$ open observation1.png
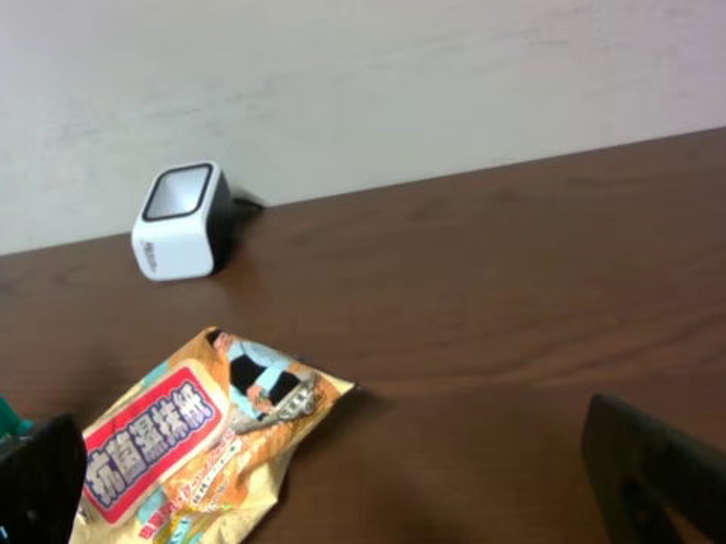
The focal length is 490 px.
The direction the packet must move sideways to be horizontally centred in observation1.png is right.
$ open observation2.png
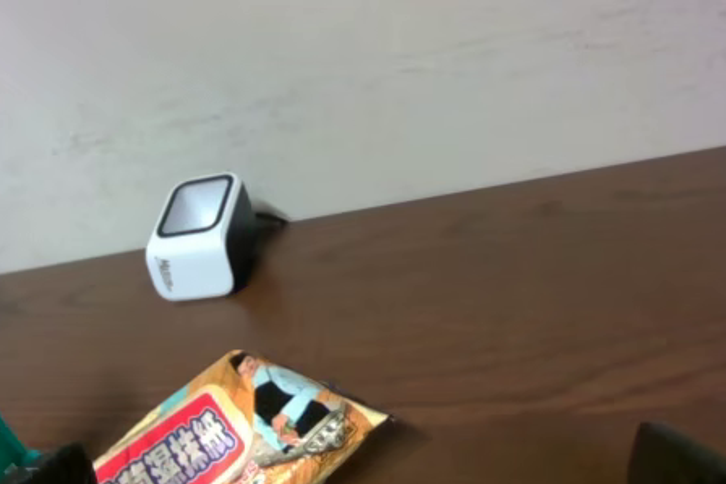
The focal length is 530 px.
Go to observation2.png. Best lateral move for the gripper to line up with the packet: left.
